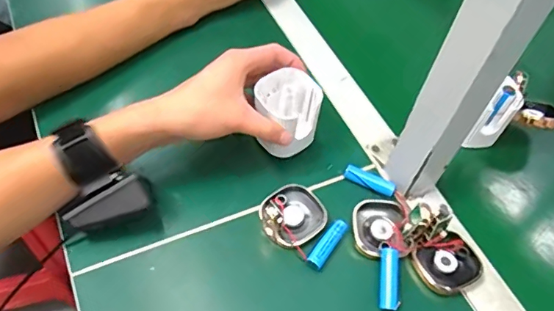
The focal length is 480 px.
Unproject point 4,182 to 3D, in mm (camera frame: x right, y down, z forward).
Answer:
(-206, 20, 361)

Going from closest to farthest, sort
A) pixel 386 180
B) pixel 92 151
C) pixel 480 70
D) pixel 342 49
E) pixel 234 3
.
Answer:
1. pixel 480 70
2. pixel 92 151
3. pixel 386 180
4. pixel 234 3
5. pixel 342 49

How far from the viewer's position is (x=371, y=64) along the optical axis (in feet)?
3.379

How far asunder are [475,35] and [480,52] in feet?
0.038

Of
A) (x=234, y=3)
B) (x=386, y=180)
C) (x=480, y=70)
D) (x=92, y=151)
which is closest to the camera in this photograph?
(x=480, y=70)

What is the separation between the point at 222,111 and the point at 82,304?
0.190m

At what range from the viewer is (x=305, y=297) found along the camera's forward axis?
0.404 metres

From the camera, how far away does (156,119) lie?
38.7 cm

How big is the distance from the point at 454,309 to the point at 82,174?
324 mm

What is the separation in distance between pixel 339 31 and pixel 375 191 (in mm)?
626

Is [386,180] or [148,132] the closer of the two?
[148,132]

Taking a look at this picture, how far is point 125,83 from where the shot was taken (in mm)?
548

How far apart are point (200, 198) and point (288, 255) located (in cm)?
9.6

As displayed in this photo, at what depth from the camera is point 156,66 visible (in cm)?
56.7

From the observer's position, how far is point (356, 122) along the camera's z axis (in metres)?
0.509

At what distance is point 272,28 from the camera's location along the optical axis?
0.629 meters

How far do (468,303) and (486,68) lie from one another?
198 mm

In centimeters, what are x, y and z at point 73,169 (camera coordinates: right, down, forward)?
(-16.0, 1.1, 37.7)

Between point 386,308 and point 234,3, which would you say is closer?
point 386,308

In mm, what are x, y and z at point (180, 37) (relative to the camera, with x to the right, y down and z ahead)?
(-116, -142, 574)

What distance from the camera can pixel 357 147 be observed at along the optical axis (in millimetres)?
491

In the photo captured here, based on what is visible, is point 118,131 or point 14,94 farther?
point 14,94

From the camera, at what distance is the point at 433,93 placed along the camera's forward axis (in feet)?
1.225
